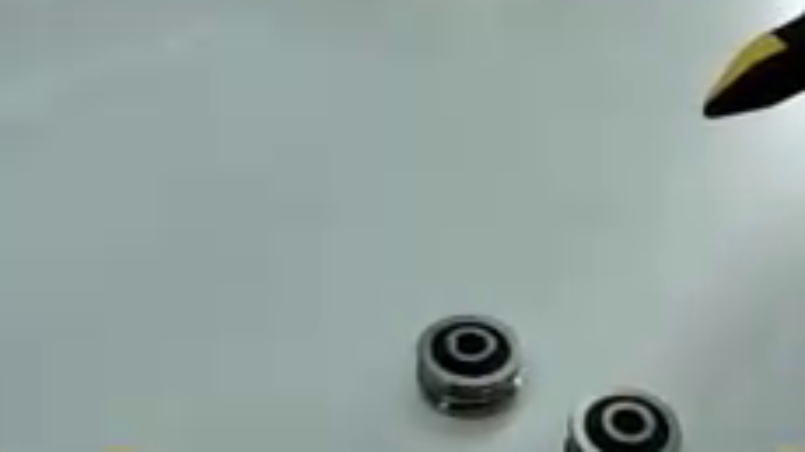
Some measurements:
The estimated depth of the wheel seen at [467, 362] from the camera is 27.9 centimeters.
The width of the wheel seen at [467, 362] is 4.1 centimeters.
